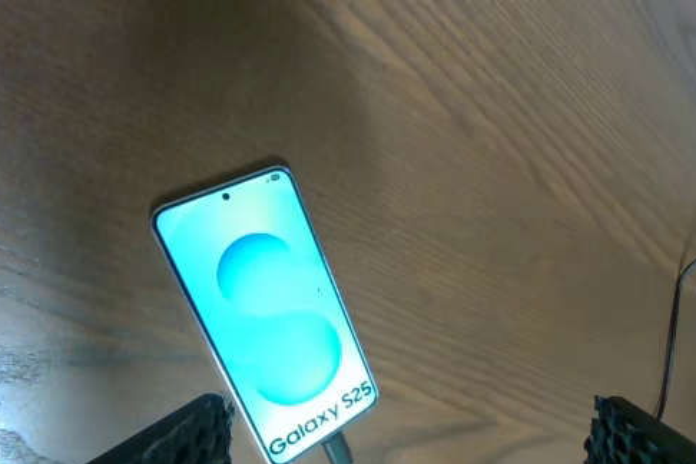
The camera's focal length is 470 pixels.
Question: Left or right: where is the phone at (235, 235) relative to the jaws?
Answer: Left.

Question: Along the gripper's pointing direction, how far is the fingertip plane from the phone?
Answer: 13.4 centimeters.

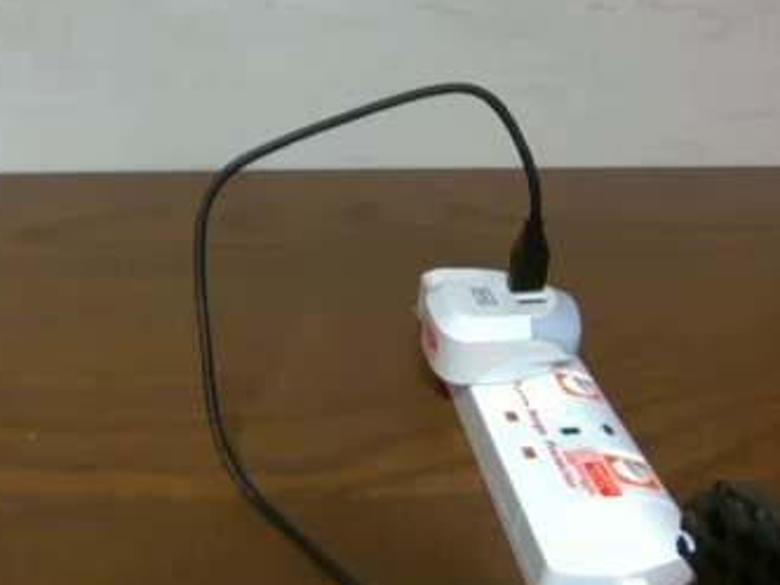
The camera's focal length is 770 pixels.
Question: Left or right: where is the white adapter at (588, 510) relative to the jaws?
Answer: Right.

Question: Along the gripper's pointing direction, how far is the fingertip plane from the white adapter at (588, 510)?
Answer: 15.3 centimeters.

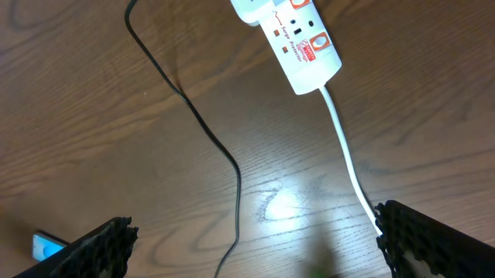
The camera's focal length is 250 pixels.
Question: Left or right: where is the white adapter at (288, 18) relative to the jaws?
Answer: Right.

Question: Along the gripper's pointing direction, how far is the fingertip plane from the white adapter at (288, 18)?
Answer: 25.2 centimeters.

